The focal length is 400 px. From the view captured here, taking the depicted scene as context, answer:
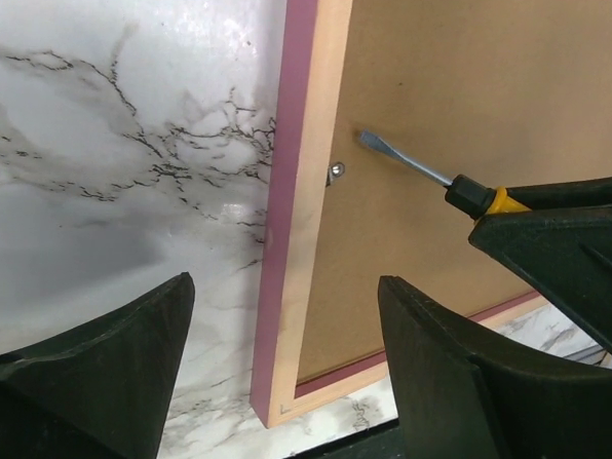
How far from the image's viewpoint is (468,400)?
0.073 meters

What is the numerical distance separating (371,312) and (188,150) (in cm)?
14.4

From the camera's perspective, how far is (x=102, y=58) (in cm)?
12.4

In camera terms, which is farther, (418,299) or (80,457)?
(418,299)

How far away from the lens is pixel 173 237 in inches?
6.29

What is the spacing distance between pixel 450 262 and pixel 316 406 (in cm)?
12.6

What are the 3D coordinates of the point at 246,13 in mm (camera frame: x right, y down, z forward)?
(-21, -77, 144)

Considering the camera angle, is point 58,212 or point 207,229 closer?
point 58,212

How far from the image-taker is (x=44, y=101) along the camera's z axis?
12.0cm

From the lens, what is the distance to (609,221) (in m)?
0.136

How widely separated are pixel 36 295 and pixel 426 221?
19.3 cm

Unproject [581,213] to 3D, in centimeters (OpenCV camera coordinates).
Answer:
(9.8, -0.6, 14.1)

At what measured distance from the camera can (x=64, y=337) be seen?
0.292 feet

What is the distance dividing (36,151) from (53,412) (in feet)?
0.295

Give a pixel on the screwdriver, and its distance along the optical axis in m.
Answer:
[472, 195], 0.160 m

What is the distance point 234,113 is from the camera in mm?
155

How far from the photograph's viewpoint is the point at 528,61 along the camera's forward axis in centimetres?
23.2

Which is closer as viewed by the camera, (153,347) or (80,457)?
(80,457)
